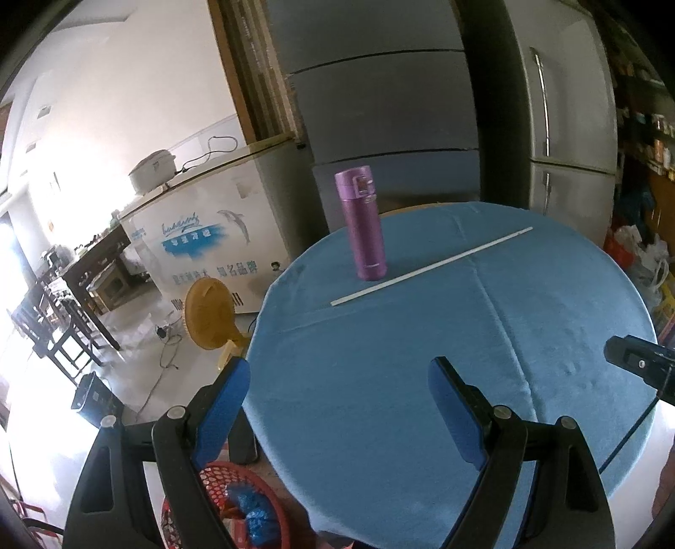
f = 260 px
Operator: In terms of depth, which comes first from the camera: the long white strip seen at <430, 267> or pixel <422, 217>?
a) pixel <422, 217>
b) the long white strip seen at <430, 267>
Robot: b
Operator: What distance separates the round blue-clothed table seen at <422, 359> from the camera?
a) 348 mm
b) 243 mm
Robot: a
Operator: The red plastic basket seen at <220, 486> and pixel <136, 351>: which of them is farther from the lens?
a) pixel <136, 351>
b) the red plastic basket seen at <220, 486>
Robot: a
